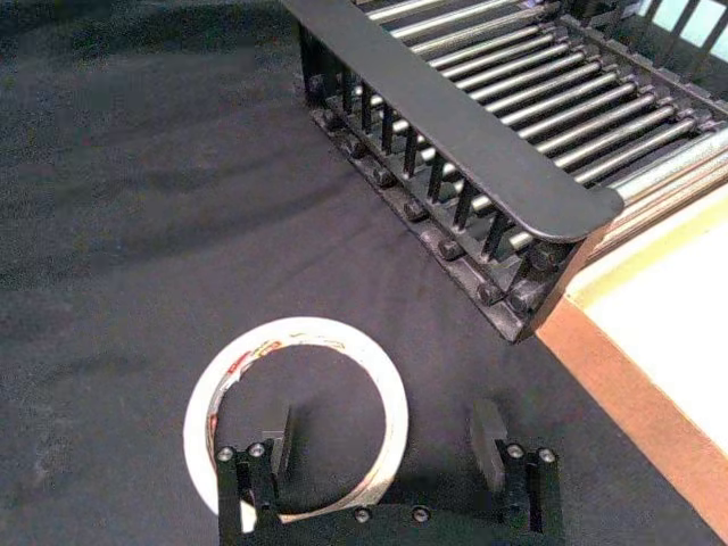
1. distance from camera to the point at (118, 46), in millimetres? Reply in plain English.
The distance from the camera to the point at (118, 46) is 377 millimetres.
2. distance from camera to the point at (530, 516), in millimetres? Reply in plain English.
The distance from the camera to the point at (530, 516) is 143 millimetres.
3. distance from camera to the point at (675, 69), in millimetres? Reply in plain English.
The distance from the camera to the point at (675, 69) is 331 millimetres.
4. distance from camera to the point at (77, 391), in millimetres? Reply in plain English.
The distance from the camera to the point at (77, 391) is 203 millimetres.
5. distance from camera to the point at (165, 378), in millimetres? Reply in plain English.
The distance from the camera to the point at (165, 378) is 207 millimetres.
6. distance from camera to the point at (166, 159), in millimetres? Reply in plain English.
The distance from the camera to the point at (166, 159) is 294 millimetres.
